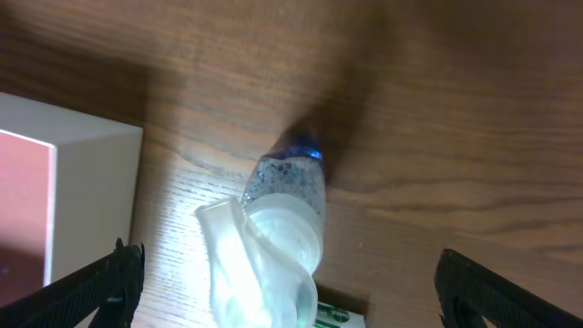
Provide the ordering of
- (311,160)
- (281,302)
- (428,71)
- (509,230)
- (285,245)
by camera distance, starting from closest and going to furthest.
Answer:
(281,302) < (285,245) < (311,160) < (428,71) < (509,230)

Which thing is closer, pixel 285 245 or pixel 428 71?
pixel 285 245

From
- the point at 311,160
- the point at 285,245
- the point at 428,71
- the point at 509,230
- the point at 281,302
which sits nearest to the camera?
the point at 281,302

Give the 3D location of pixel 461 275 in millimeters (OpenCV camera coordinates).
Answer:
(48, 31, 82)

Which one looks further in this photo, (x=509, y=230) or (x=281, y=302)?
(x=509, y=230)

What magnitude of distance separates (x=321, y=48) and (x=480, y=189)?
0.18m

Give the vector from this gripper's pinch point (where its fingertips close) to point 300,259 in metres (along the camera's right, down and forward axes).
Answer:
(0.005, 0.007, 0.033)

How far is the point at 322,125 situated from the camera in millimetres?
244

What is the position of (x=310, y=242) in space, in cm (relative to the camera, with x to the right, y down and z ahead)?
(0.9, 3.5, 13.0)

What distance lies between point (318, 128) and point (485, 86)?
0.14 metres

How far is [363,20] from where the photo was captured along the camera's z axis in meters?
0.23

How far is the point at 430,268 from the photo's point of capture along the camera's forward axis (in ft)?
0.86

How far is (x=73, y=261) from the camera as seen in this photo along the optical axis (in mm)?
205

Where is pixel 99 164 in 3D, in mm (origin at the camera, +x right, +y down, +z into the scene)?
(-135, 1, 209)

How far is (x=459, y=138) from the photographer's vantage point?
0.24 metres

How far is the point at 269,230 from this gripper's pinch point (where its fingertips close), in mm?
35

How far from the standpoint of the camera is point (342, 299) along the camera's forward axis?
10.81 inches

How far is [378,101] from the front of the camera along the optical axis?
0.779 feet

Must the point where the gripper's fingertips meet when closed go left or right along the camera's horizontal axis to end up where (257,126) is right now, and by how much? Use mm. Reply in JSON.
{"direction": "left", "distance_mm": 26}

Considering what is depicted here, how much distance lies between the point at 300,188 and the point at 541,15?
230mm

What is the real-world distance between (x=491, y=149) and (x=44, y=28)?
1.255 ft

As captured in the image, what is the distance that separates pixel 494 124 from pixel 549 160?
0.182ft

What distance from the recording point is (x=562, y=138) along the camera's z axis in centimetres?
23.4

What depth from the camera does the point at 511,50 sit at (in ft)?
0.73

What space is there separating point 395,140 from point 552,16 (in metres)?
0.14

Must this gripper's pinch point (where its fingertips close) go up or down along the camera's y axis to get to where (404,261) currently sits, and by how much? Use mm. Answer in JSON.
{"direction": "down", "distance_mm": 54}

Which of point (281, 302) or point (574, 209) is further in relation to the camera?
point (574, 209)
